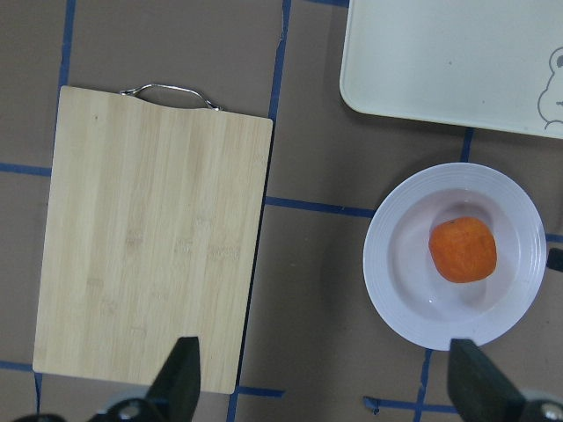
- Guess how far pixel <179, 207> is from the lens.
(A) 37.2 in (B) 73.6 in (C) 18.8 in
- C
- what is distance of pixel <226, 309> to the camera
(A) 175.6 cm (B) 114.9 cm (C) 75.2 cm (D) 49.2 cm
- D
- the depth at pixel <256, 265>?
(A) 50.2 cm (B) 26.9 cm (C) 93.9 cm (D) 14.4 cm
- A
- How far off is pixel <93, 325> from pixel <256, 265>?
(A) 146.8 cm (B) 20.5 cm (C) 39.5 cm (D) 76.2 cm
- B
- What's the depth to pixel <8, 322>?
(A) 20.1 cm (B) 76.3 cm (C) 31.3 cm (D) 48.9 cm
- D
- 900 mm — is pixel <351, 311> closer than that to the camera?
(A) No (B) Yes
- B
